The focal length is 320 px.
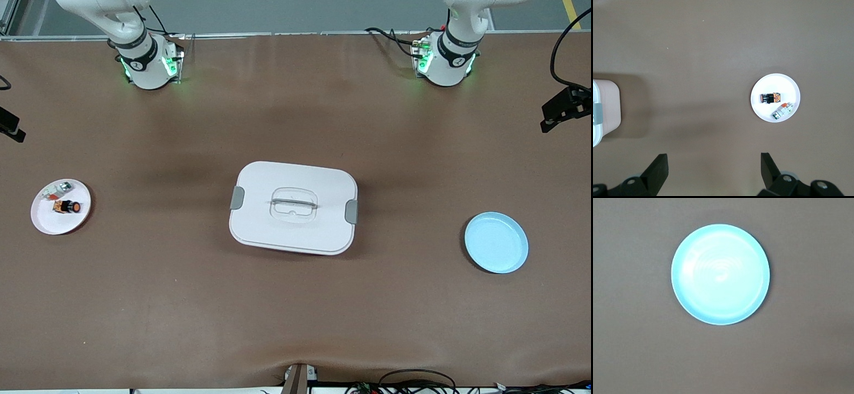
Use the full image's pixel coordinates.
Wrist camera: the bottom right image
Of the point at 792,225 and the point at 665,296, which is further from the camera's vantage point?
the point at 665,296

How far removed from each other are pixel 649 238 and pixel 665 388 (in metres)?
0.297

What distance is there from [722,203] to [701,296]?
176mm

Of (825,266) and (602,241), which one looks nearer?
(825,266)

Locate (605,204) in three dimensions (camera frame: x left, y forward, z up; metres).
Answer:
(0.219, 0.667, 0.168)

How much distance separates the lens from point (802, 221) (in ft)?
1.983

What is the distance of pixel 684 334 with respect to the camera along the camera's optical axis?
64.9 cm

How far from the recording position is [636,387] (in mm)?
670

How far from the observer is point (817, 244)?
60.1cm

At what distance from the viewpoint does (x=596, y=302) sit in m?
0.677

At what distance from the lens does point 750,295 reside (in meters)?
0.616

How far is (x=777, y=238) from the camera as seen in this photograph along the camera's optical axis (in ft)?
2.013

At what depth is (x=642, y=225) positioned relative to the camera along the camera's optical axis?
656mm

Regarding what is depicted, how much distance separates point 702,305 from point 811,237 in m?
0.244

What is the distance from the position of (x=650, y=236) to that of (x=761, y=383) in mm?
358

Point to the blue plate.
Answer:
[720, 274]

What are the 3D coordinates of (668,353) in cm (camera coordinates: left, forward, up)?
(11.0, 65.6, -11.6)
